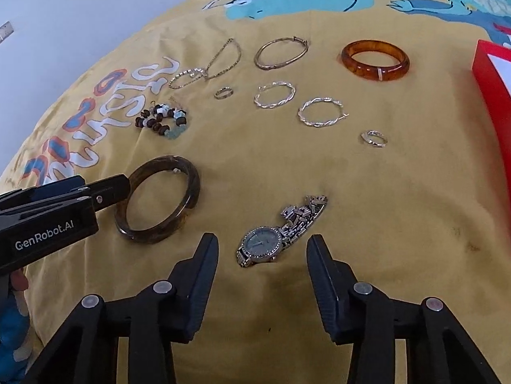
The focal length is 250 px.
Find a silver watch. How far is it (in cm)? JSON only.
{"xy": [264, 243], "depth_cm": 13.8}
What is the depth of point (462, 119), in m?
0.150
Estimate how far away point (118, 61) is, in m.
0.481
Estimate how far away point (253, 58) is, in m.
0.287
